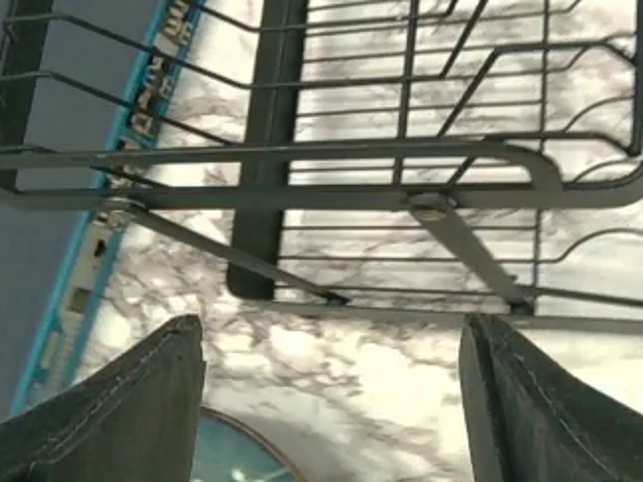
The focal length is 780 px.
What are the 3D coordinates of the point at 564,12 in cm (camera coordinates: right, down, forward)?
(14.2, -13.3, 44.5)

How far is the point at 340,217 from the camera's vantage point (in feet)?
1.56

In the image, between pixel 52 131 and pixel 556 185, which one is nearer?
pixel 556 185

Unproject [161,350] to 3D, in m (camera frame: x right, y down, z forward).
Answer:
(-0.025, 0.017, 0.124)

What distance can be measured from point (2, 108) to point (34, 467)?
0.21 m

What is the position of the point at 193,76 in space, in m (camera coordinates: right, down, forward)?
(-0.088, -0.114, 0.543)

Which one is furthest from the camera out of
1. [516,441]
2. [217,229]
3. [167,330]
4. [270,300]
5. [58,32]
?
[58,32]

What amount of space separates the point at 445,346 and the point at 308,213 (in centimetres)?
12.0

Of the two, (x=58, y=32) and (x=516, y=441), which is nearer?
(x=516, y=441)

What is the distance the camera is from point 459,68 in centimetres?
46.5

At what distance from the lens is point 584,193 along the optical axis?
0.18 m

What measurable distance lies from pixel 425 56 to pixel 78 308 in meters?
0.28

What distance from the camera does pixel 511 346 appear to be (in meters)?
0.12

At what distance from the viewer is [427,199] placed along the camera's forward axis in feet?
0.64

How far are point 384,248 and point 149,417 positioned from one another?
35.1 cm

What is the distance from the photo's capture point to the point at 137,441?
10.9 cm

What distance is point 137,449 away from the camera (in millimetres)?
109

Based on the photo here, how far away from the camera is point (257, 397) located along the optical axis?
0.47 meters

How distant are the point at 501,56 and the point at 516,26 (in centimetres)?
2.0

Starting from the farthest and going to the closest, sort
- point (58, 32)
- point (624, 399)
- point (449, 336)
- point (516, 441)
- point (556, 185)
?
point (58, 32), point (449, 336), point (624, 399), point (556, 185), point (516, 441)

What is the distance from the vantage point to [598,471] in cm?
7.3

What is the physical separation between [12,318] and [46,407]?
0.43 metres

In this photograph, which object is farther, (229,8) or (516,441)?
(229,8)
